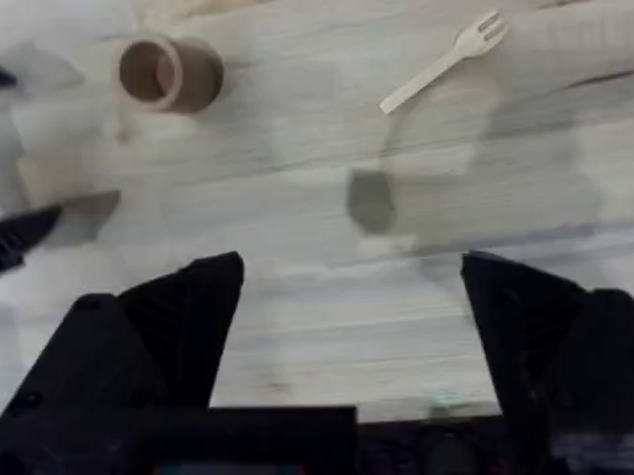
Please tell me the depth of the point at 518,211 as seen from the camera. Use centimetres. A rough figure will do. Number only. 38
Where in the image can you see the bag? No bag in view.
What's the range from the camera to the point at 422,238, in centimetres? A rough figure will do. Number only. 40
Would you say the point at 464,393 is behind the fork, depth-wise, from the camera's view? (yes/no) Yes.
